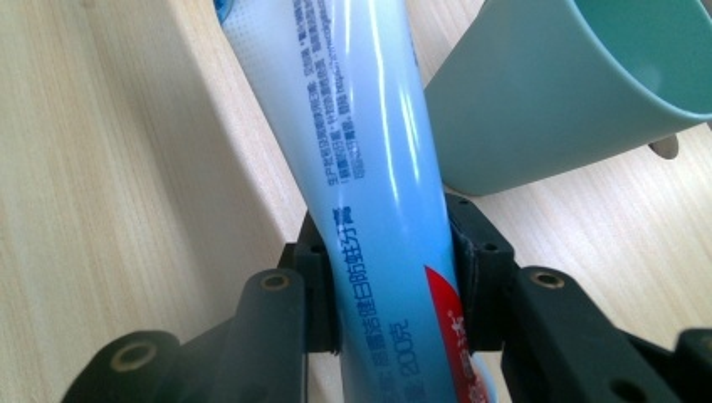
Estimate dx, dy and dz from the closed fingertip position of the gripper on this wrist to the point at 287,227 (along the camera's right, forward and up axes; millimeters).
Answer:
(-38, 46, -5)

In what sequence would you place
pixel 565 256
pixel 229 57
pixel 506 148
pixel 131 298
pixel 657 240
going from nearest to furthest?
1. pixel 131 298
2. pixel 506 148
3. pixel 229 57
4. pixel 565 256
5. pixel 657 240

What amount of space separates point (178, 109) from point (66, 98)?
40 mm

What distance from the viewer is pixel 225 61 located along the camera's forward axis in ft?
0.563

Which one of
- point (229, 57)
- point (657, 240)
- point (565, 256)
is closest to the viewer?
point (229, 57)

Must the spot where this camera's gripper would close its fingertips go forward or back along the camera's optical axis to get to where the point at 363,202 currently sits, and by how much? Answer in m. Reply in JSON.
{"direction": "back", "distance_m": 0.043}

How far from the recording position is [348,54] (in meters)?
0.062

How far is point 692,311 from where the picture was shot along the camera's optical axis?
0.240m

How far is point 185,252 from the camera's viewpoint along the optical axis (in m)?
0.140

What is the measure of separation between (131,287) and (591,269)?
24.0 centimetres

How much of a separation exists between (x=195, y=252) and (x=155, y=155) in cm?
4.3

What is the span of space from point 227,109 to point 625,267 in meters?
0.253

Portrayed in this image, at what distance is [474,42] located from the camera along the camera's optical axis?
0.486ft

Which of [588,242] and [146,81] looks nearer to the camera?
[146,81]

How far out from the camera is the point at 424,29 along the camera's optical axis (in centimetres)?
22.8

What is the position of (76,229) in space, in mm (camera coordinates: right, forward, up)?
(-99, 129, -10)

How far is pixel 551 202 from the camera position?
0.735 feet

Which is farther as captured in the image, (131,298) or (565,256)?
(565,256)

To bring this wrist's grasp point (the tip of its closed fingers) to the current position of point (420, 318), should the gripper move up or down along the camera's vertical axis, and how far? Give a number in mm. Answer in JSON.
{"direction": "down", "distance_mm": 17}

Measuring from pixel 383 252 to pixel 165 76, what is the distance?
0.140m

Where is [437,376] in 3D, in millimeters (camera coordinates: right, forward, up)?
(16, 72, -35)

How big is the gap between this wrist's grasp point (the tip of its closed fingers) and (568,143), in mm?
77

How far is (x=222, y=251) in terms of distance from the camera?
145 millimetres

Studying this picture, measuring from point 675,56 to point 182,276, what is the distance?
0.218 metres

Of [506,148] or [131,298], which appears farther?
[506,148]

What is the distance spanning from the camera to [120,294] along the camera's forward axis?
0.128 m

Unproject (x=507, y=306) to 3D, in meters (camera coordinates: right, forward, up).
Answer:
(0.030, 0.073, -0.021)
